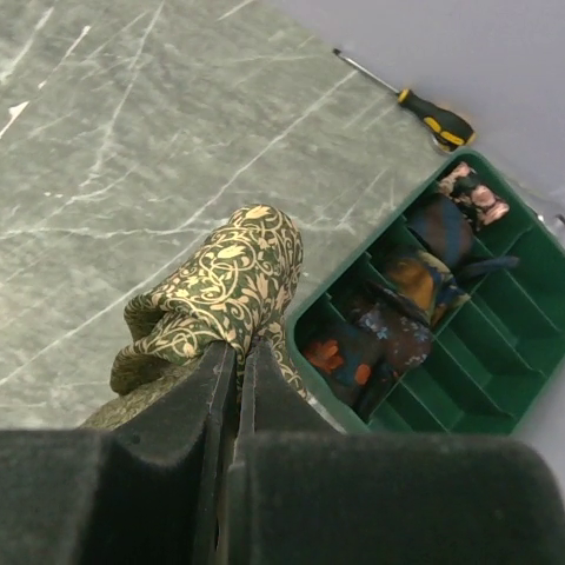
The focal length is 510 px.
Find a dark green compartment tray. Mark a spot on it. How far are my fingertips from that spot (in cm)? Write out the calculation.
Where the fingertips would meet: pixel (243, 344), depth ~ 14.9 cm
Dark green compartment tray: pixel (509, 336), depth ~ 58.9 cm
Forward = object depth - fingertip depth = 58.9 - 14.9 = 44.0 cm
Right of the fingertips ~ 29.0 cm
Down from the fingertips ~ 4.6 cm
Distance = sqrt(forward**2 + right**2 + down**2) = sqrt(44.0**2 + 29.0**2 + 4.6**2) = 52.9 cm
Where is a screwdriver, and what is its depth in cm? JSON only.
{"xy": [450, 128], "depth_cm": 62.2}
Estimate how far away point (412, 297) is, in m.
0.50
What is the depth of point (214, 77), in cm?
57.2
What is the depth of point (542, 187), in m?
0.66
